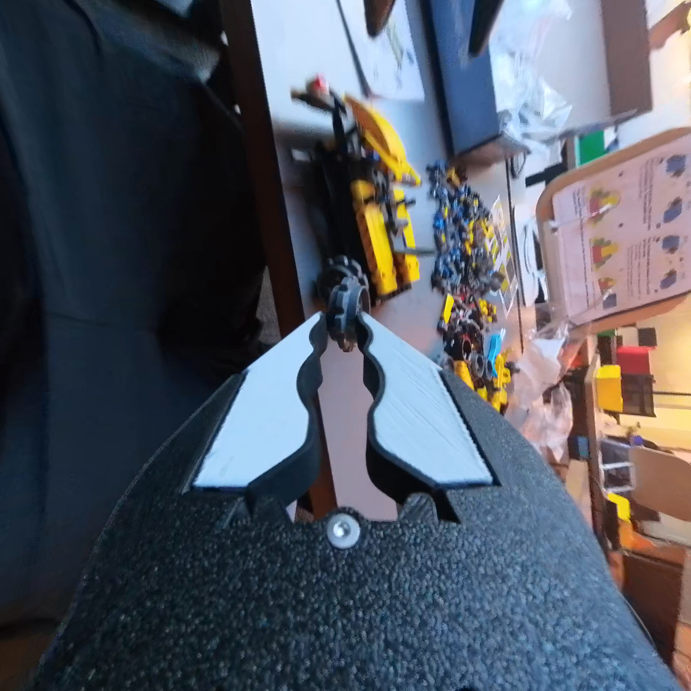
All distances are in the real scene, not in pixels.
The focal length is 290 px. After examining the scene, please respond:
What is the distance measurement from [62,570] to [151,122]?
0.303 metres

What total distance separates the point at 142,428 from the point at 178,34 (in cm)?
110.9

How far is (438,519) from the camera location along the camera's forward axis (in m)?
0.062

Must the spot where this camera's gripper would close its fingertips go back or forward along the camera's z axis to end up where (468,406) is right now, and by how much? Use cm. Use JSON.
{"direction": "back", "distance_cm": 7.0}

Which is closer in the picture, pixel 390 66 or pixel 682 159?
pixel 390 66

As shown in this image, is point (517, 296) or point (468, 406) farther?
point (517, 296)

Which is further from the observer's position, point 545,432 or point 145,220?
point 545,432

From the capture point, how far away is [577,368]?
1744mm

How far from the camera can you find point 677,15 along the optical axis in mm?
1371

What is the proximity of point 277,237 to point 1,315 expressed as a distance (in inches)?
5.75

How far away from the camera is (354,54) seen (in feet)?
0.806

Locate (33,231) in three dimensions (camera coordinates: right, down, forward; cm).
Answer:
(-17.2, -6.3, 16.0)

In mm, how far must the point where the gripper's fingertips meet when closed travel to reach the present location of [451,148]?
368

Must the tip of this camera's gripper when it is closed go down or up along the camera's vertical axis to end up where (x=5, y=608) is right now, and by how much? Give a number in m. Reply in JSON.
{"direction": "down", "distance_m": 0.159}

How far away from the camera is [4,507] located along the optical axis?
0.153 metres

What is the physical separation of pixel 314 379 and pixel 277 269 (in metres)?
0.125

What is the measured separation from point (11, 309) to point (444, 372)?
0.209 meters

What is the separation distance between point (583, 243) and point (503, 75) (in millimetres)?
320

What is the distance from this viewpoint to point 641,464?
1550mm

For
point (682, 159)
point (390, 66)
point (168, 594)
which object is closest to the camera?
point (168, 594)

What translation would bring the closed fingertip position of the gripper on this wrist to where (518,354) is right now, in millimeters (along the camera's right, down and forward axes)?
(366, 33, 459)

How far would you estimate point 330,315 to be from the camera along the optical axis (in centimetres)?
14.0

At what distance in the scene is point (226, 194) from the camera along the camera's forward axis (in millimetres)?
266

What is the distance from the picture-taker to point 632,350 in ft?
10.703

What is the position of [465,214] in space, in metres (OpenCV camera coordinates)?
(0.167, -0.183, 0.404)

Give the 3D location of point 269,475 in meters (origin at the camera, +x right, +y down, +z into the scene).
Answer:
(-0.017, 0.029, 0.065)

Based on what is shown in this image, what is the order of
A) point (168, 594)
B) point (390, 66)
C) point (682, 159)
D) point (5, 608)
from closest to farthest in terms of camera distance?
point (168, 594) < point (5, 608) < point (390, 66) < point (682, 159)
